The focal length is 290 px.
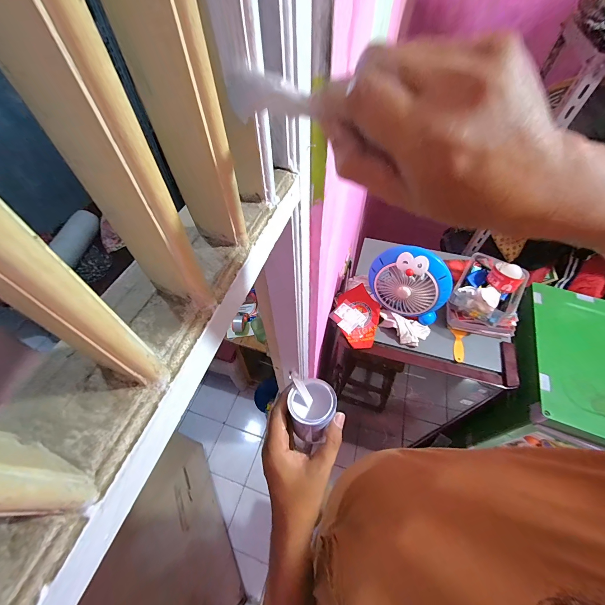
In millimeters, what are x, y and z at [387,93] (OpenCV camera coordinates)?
(37, -90, 123)

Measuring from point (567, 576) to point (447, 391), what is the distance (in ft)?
7.242

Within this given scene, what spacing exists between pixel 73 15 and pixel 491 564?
0.371 meters

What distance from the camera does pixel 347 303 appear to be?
99.7cm

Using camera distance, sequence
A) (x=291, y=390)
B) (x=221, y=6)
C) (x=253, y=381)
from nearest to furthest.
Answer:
(x=221, y=6)
(x=291, y=390)
(x=253, y=381)

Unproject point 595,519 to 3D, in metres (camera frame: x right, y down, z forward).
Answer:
(0.199, 0.148, 0.194)

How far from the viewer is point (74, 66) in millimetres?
103

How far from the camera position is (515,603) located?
18.4 cm

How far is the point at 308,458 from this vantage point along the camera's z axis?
31.4cm

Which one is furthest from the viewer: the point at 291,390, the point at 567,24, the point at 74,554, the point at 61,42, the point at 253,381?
the point at 253,381

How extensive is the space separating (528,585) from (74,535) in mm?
278

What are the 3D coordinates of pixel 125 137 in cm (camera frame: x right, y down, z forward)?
(-7.7, -7.2, 12.5)

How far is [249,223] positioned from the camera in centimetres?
28.0

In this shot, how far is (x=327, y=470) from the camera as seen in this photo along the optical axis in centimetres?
30.1

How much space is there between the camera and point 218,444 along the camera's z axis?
2.097 metres

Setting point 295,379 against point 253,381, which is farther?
point 253,381

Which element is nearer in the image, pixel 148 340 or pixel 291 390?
pixel 148 340

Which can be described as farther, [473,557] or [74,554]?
[473,557]

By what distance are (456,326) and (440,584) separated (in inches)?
32.47

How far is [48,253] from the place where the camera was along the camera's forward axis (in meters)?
0.108

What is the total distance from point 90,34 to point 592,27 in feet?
3.815

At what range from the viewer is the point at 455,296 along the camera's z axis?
2.864 ft

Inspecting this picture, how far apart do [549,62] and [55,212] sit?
1622mm
